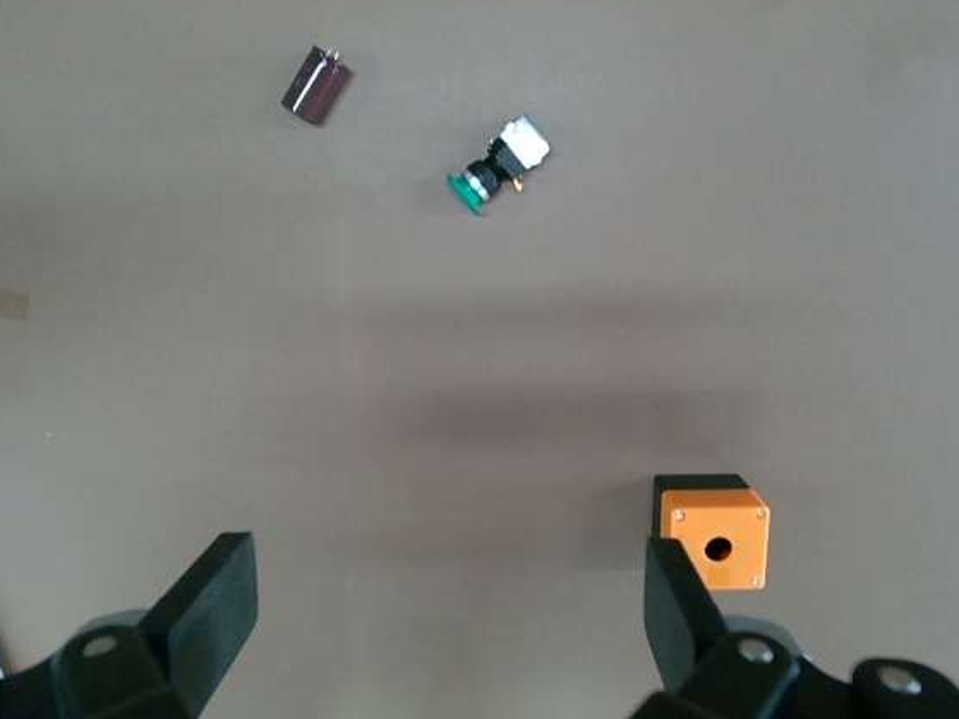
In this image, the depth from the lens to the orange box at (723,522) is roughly 52 centimeters.
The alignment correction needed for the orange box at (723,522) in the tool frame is 19 centimeters right and 15 centimeters down.
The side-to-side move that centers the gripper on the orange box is 19 centimeters right.
